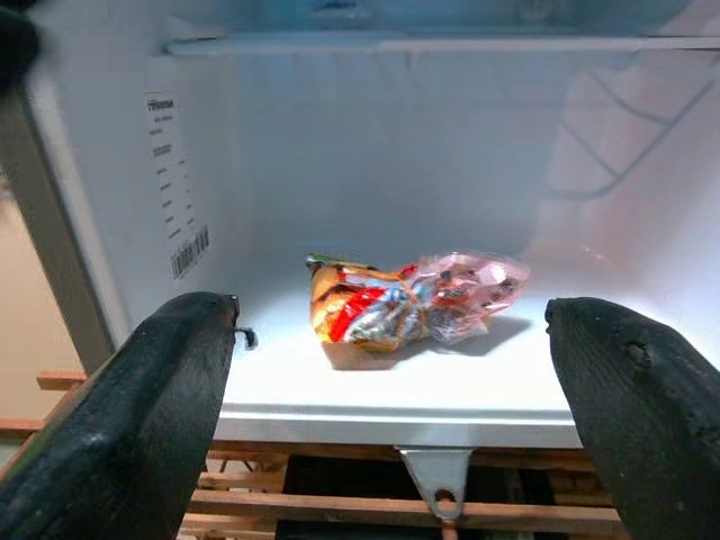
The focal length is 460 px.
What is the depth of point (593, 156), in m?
0.387
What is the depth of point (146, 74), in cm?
27.0
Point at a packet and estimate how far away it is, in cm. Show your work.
Location: (411, 299)
Endpoints: (309, 304), (513, 301)
Size in the image = sqrt((513 - 309)^2 + (304 - 301)^2) = 204 px
Actual size: about 14.1 cm
Depth = focal length * actual size / size in the image = 460 * 14.1 / 204 = 31.8 cm
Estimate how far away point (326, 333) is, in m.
0.297
